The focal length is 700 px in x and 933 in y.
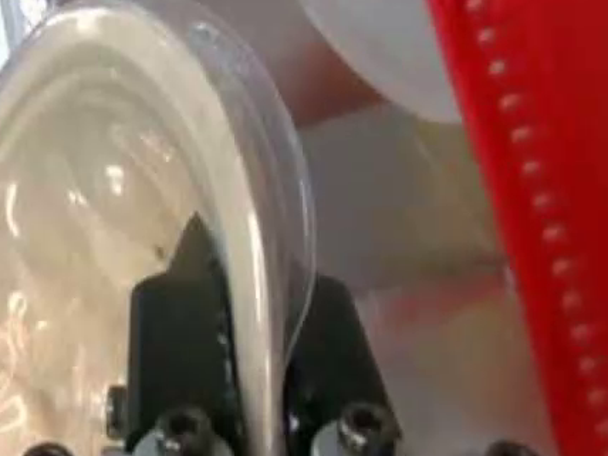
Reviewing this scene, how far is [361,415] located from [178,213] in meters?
0.067

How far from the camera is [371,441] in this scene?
102 millimetres

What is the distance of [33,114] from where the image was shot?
169 millimetres

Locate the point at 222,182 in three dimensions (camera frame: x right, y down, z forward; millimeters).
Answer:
(-15, -6, 129)

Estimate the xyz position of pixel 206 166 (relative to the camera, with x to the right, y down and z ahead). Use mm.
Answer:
(-19, -9, 133)

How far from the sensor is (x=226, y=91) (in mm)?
137

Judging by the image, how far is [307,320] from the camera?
127mm

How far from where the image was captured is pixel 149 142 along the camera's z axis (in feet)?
0.517

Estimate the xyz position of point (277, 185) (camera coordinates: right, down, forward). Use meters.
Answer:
(-0.005, -0.006, 0.132)

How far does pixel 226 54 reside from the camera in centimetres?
14.6

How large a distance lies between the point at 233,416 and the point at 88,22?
8.2cm

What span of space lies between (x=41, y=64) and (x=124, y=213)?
1.35 inches

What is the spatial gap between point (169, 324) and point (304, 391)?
2.5 cm

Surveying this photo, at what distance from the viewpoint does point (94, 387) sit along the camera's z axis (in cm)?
17.0

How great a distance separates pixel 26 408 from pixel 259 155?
89mm

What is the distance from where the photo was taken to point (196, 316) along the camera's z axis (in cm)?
12.1

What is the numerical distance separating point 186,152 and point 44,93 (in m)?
0.048

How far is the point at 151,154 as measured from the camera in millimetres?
158
